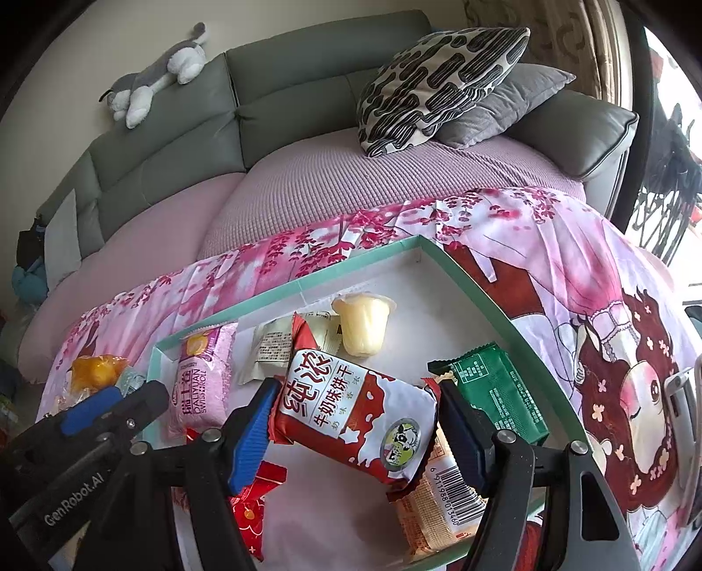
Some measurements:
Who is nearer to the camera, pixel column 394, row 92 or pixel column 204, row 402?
pixel column 204, row 402
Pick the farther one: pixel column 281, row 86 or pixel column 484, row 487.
pixel column 281, row 86
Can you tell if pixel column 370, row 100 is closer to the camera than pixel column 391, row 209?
No
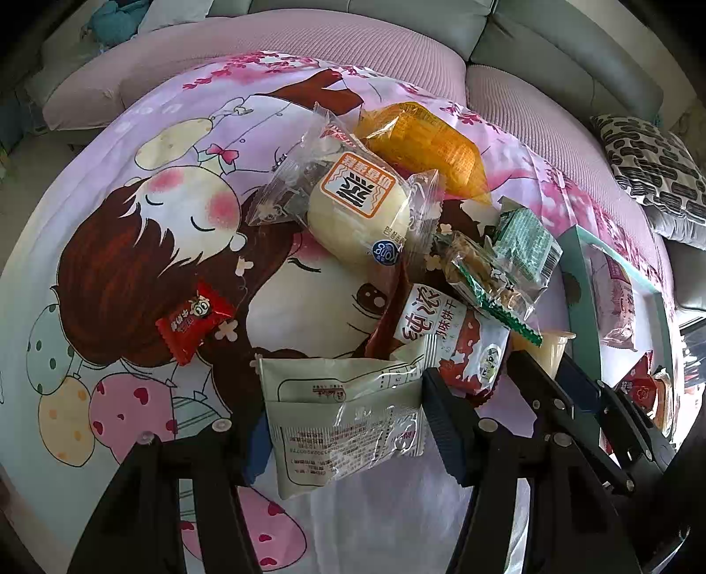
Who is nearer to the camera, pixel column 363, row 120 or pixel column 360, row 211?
pixel column 360, row 211
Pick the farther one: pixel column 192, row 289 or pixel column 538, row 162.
pixel column 538, row 162
